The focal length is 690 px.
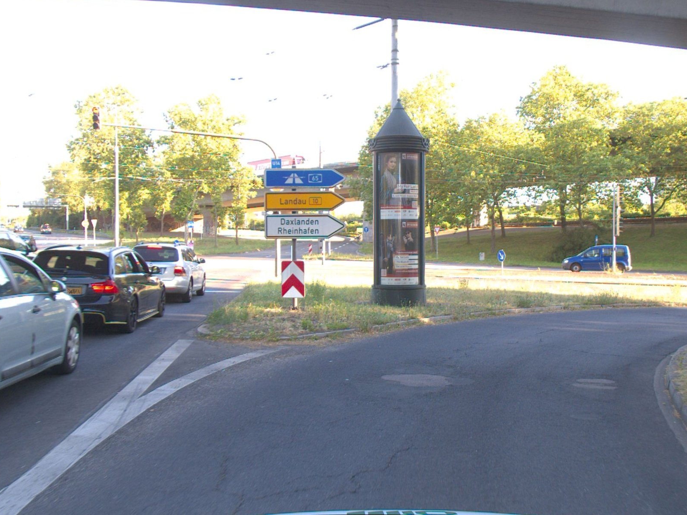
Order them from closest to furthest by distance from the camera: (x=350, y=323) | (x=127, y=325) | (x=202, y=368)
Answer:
(x=202, y=368) < (x=127, y=325) < (x=350, y=323)

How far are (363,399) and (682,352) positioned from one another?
6.92 m

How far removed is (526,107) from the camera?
73.1m

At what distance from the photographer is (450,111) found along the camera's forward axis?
75057mm

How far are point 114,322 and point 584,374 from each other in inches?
285

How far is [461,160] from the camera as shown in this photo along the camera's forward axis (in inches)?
2542

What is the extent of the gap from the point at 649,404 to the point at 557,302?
1422 centimetres

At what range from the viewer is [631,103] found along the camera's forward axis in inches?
2701

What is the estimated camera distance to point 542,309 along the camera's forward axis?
2036 cm

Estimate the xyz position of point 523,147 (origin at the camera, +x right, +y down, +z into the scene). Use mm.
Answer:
(16235, -9426, 61987)

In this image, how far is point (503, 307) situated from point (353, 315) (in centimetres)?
658

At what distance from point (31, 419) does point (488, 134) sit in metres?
61.0

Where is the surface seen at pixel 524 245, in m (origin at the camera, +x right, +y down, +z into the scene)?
(19.07, -1.16, 72.61)

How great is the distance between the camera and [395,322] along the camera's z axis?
14907 millimetres

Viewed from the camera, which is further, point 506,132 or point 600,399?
point 506,132

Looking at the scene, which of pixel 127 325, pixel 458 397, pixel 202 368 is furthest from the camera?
pixel 127 325

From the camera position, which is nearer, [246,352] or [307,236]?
[246,352]

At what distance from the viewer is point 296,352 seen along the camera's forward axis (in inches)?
423

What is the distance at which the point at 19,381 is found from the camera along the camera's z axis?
21.4 ft

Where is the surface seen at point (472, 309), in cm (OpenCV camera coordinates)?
(343, 131, 1824)

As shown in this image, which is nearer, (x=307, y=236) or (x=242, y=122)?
(x=307, y=236)

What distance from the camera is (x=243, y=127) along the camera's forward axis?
79.6 m

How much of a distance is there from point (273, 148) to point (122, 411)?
70.7ft
